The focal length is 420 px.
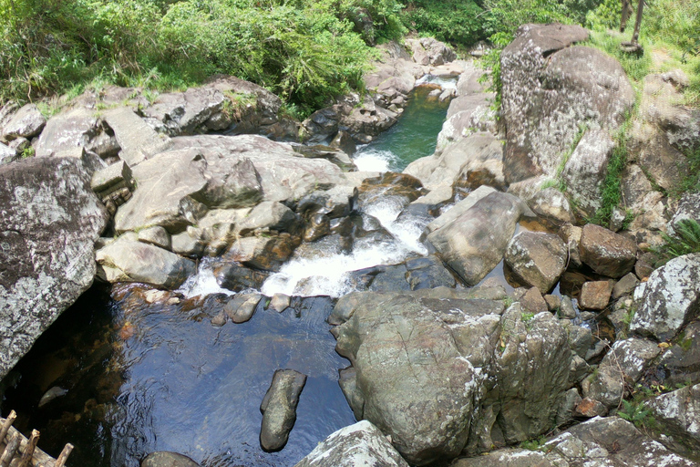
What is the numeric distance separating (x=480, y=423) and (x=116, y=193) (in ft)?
23.5

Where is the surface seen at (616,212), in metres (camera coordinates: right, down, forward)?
(4.56, -0.37, 7.17)

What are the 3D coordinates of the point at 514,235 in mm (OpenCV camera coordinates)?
(2986, 41, 7605)

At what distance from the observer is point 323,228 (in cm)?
837

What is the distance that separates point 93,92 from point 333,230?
23.5 ft

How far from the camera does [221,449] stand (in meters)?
4.98

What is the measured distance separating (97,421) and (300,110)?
10997 millimetres

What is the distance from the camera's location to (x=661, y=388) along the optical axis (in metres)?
4.62

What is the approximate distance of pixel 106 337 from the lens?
20.8ft

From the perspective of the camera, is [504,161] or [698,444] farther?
[504,161]

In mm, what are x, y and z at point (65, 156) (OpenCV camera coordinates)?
(-4918, -1330, 7234)

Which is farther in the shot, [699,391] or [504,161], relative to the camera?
[504,161]

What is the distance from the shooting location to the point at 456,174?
10.1 metres

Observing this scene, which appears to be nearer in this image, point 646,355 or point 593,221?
point 646,355

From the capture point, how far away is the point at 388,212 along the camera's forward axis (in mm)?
9172

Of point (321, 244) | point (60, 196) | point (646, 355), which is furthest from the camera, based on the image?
point (321, 244)

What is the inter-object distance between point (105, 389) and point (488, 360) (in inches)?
196

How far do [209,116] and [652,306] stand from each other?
34.4 feet

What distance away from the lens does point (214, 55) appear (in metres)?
12.8

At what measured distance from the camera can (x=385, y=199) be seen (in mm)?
9484

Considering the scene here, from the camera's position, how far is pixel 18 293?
555 cm

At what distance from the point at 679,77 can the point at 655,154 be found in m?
1.46

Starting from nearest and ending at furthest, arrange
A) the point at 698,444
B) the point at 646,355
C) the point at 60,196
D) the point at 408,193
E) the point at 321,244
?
the point at 698,444
the point at 646,355
the point at 60,196
the point at 321,244
the point at 408,193
